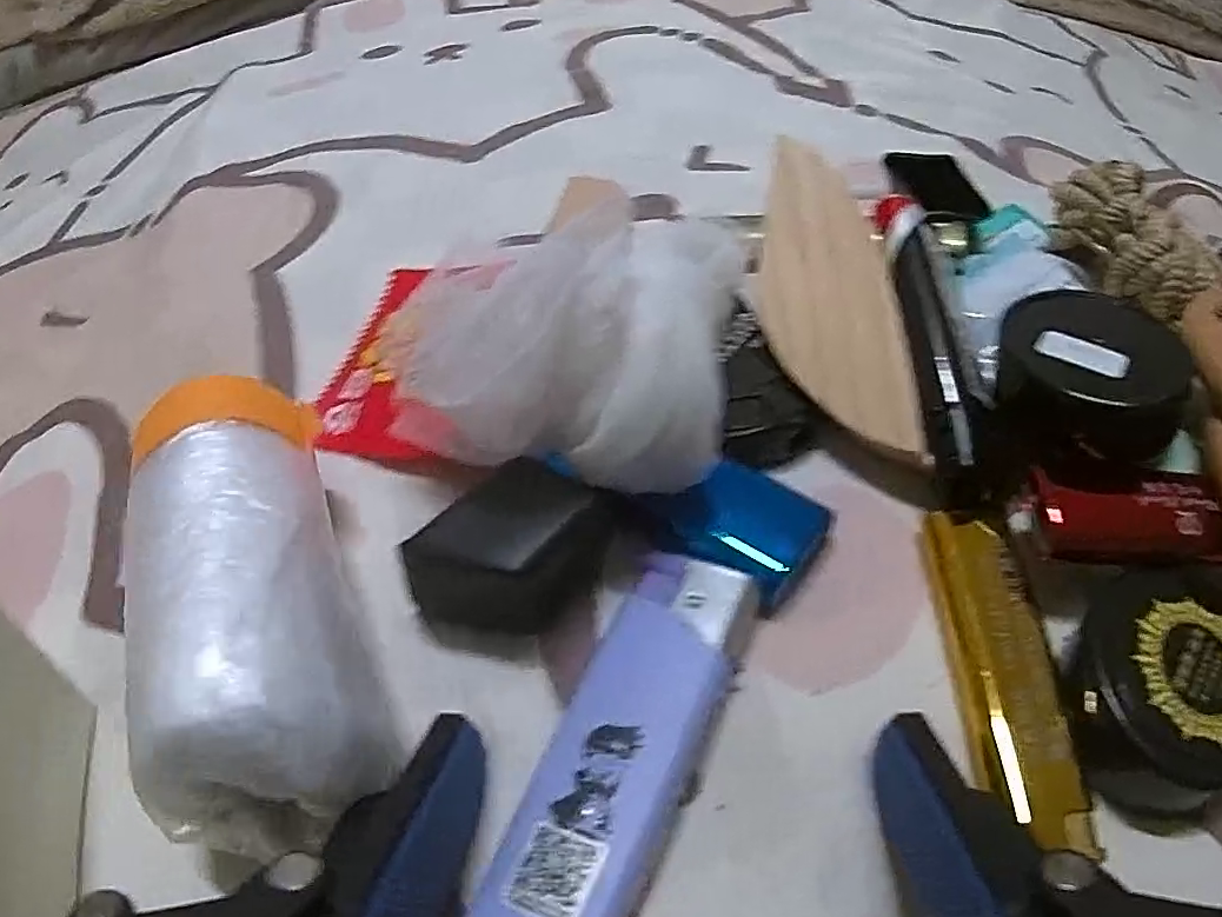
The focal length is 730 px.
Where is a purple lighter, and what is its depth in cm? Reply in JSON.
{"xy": [552, 906], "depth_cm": 9.4}
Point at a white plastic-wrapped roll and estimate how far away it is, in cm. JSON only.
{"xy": [258, 721], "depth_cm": 8.2}
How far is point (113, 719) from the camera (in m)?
0.12
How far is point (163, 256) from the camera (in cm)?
21.7
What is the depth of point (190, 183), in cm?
25.0
